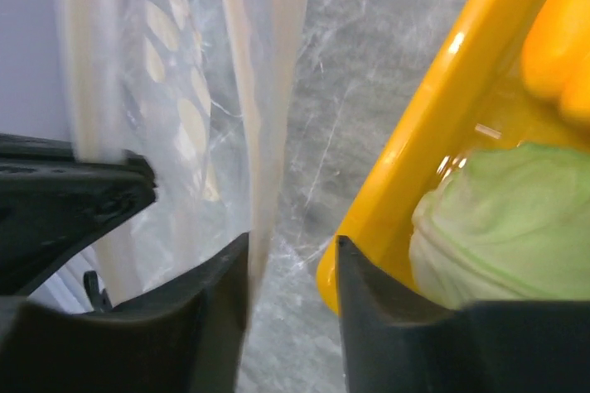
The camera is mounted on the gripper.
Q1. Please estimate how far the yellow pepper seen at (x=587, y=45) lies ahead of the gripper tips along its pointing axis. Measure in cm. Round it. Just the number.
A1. 6

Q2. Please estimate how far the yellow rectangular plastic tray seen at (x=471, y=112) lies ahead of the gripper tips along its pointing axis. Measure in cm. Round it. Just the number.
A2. 9

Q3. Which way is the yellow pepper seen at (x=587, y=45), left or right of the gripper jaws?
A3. right

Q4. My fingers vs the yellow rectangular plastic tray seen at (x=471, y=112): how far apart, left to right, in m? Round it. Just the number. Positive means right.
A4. 0.10

